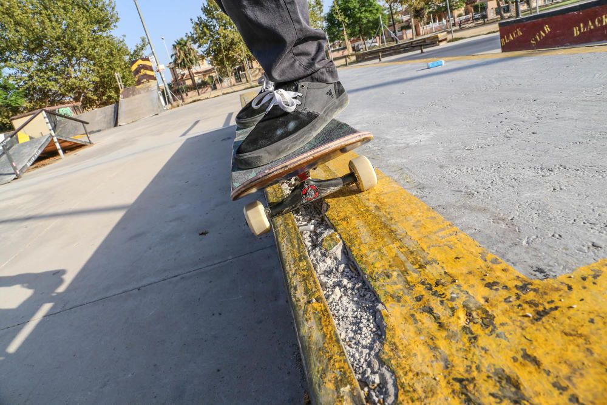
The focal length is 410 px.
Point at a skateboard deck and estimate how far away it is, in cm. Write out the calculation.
Pixel: (295, 159)
Opposite edges: (231, 181), (367, 132)
Size in the image = sqrt((367 - 231)^2 + (181 - 132)^2) = 145 px
Real size: about 20.4 cm
Depth = focal length * real size / size in the image = 410 * 20.4 / 145 = 57.7 cm
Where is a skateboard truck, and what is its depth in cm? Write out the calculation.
Pixel: (309, 193)
Opposite edges: (246, 220), (373, 167)
Size in the image = sqrt((373 - 246)^2 + (220 - 167)^2) = 138 px
Real size: about 20.6 cm
Depth = focal length * real size / size in the image = 410 * 20.6 / 138 = 61.2 cm
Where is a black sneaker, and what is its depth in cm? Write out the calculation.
Pixel: (291, 120)
Opposite edges: (236, 163), (340, 82)
Size in the image = sqrt((340 - 236)^2 + (163 - 82)^2) = 132 px
Real size: about 20.1 cm
Depth = focal length * real size / size in the image = 410 * 20.1 / 132 = 62.4 cm
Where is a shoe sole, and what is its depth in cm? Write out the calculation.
Pixel: (289, 141)
Opposite edges: (240, 168), (348, 104)
Size in the image = sqrt((348 - 240)^2 + (168 - 104)^2) = 126 px
Real size: about 18.7 cm
Depth = focal length * real size / size in the image = 410 * 18.7 / 126 = 60.8 cm
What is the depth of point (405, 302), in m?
0.376
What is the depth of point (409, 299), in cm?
37.8
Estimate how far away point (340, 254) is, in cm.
49.6
